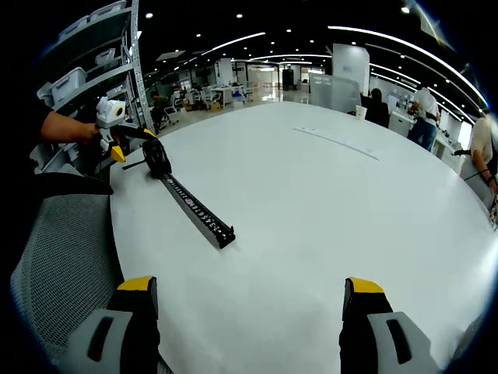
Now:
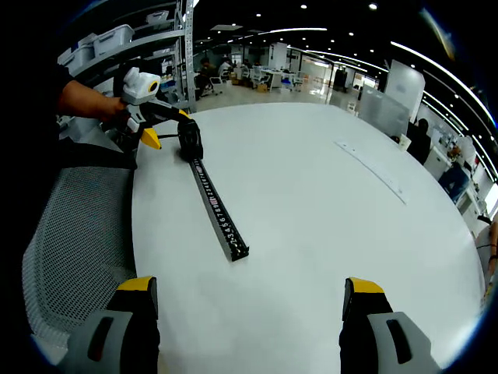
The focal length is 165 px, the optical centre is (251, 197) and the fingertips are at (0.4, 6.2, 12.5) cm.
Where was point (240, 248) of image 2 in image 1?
[225, 232]
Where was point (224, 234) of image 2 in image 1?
[206, 225]
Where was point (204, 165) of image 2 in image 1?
[174, 177]
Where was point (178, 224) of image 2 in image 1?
[160, 231]
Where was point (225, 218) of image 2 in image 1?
[203, 212]
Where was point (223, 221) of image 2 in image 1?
[202, 215]
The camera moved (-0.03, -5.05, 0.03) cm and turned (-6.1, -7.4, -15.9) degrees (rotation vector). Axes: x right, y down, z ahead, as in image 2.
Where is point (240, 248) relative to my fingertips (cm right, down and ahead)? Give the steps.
Match in image 1: (225, 232)
Lens distortion: small
With the camera's turn undone = (225, 232) rotated by (6.1, 7.4, 15.9) degrees = (241, 209)
Shift in y = 209 - 248 = -39 px
Pixels from centre = 209 - 197 = 12 px
Depth = (focal length * move down - pixels from centre * move ahead) / shift = (165 * (-5.05) - 12 * 0.03) / (-39) = (-833.25 - 0.36) / (-39) = -833.61 / (-39) = 21.4 cm
Right of the camera ≈ -1.4 cm
Down from the camera ≈ 6.8 cm
Offset = (right, down, depth) - fingertips = (-1.4, 6.8, 21.4) - (0.4, 6.2, 12.5) = (-1.8, 0.6, 8.9) cm
Between the fingers? no
